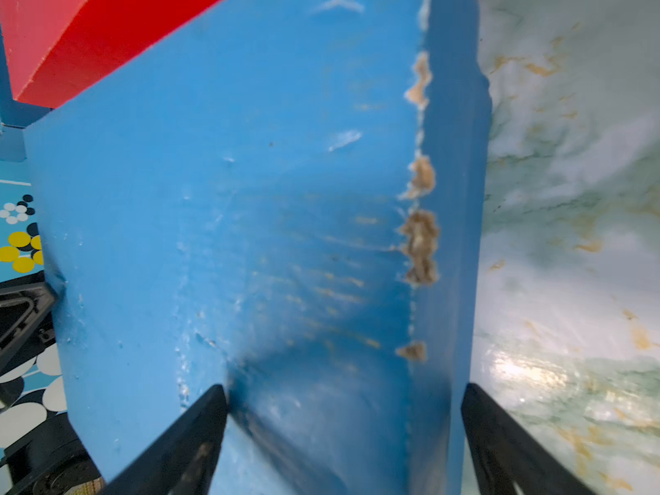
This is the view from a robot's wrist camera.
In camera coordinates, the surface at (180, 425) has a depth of 0.082 m.
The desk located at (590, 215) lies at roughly 0.122 m from the camera.
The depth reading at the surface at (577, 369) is 0.132 m.
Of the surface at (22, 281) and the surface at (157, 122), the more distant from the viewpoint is the surface at (22, 281).
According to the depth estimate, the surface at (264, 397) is 0.081 m from the camera.
